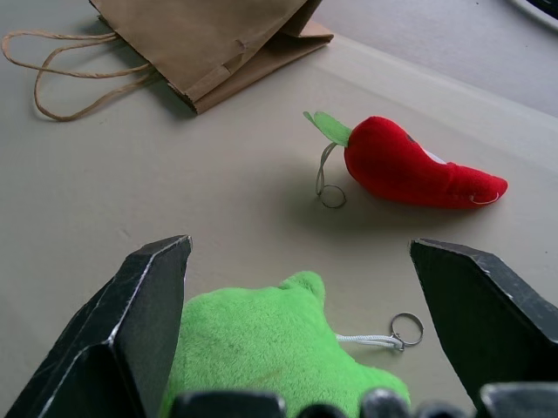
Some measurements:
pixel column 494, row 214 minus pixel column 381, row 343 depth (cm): 3.6
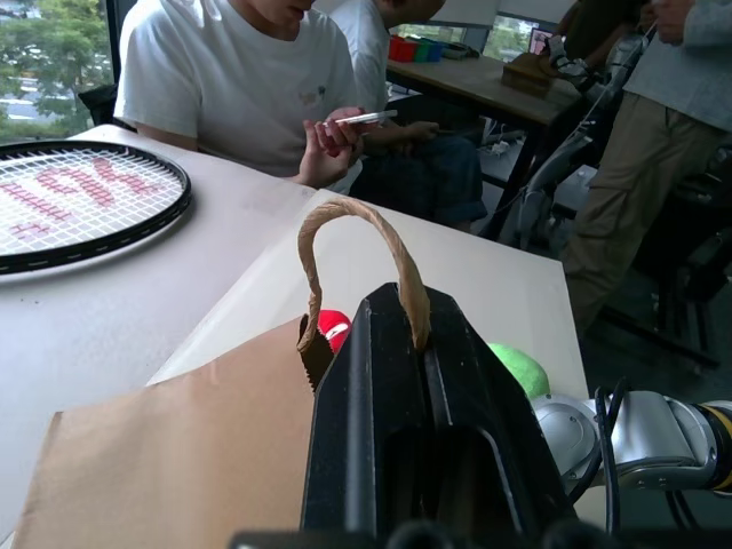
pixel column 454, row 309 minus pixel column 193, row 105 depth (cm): -65.9
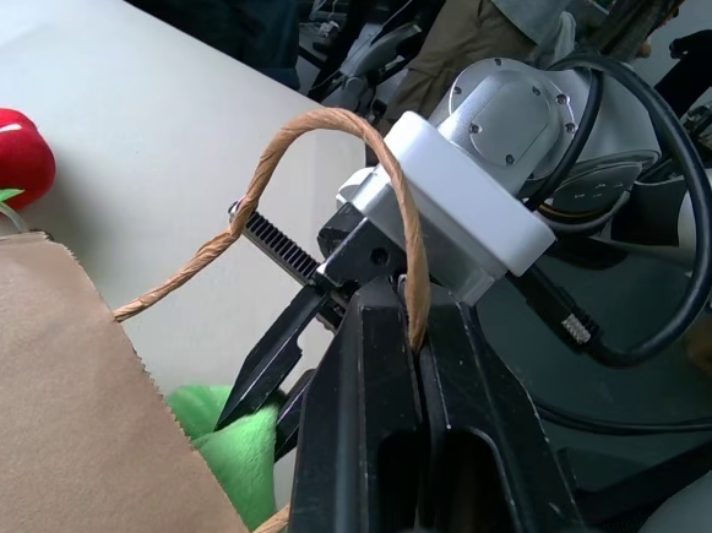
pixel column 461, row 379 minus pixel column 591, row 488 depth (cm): -44.8
